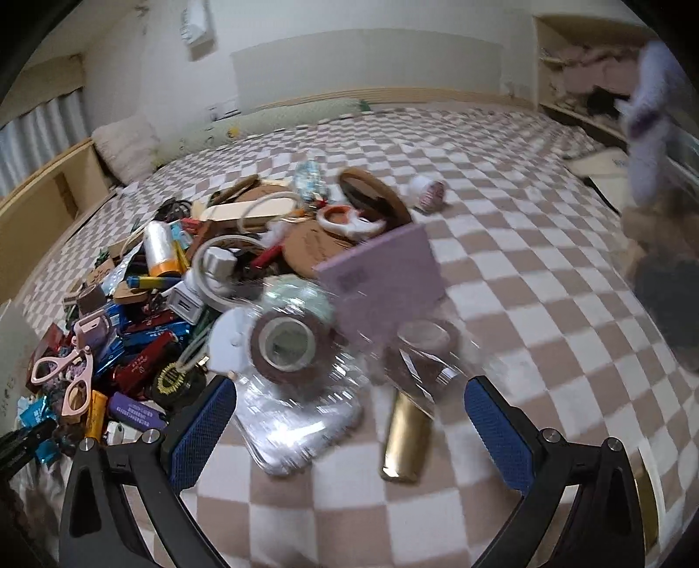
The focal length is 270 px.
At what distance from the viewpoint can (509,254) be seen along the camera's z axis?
9.41 inches

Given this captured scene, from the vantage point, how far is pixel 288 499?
12.0 centimetres

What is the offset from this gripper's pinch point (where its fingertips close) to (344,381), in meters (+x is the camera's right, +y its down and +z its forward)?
(-0.006, 0.017, 0.044)

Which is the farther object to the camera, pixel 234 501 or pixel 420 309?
pixel 420 309

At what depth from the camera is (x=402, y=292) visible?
0.639 ft

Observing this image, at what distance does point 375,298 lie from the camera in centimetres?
18.6

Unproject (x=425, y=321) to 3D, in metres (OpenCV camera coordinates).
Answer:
(0.045, 0.013, 0.162)

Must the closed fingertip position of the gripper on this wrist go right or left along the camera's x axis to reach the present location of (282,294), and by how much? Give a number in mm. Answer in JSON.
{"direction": "left", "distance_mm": 50}

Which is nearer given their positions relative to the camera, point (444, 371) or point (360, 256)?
point (444, 371)

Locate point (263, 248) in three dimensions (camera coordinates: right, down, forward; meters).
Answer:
(-0.088, -0.052, 0.254)

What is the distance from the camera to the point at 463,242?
0.861ft

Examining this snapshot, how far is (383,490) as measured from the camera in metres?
0.120

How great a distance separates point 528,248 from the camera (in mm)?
243

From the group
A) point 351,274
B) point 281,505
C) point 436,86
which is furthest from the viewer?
point 436,86

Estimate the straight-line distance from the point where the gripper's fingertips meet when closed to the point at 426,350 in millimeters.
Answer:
43

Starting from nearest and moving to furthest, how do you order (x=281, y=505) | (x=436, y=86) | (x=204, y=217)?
1. (x=281, y=505)
2. (x=204, y=217)
3. (x=436, y=86)

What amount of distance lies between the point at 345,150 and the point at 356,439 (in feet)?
1.840

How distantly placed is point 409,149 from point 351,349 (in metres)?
0.481

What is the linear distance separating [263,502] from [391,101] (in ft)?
4.091

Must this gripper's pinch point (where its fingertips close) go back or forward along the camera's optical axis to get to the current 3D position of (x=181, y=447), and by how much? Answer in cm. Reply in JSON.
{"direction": "back", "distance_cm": 6.8}

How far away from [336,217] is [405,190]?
0.550 ft

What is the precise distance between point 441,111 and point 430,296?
0.927 m

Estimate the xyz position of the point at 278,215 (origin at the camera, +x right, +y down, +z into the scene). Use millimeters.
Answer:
(-88, -102, 305)

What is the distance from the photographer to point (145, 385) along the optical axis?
176mm

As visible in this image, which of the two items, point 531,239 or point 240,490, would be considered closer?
point 240,490

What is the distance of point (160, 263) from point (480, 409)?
33.8 cm

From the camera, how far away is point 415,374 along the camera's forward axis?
0.452 ft
